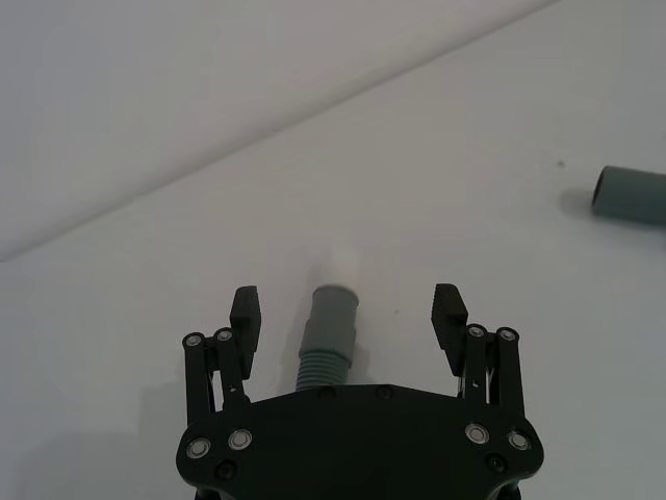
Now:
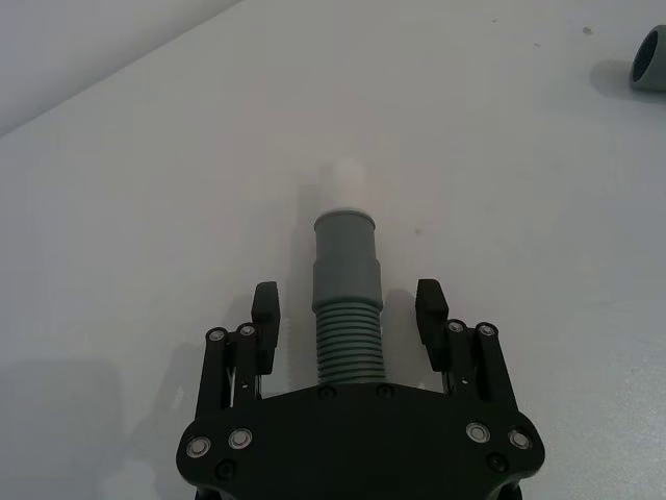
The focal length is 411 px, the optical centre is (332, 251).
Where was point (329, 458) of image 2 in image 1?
on the gripper
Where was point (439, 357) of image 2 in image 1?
on the gripper
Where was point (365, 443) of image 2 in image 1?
on the gripper
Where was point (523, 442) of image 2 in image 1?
on the gripper
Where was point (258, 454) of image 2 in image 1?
on the gripper
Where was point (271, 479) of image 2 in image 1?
on the gripper
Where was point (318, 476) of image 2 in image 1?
on the gripper
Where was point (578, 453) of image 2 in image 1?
out of view
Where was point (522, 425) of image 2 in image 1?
on the gripper
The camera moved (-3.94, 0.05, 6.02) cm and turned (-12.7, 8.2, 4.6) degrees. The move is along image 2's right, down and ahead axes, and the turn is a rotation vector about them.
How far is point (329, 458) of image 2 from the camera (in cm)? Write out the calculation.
In image 1: it moves with the camera, so can't triangulate
Depth by eye ~ 8.6 cm
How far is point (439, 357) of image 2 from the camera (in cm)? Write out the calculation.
In image 1: it moves with the camera, so can't triangulate
Depth by eye ~ 14.0 cm
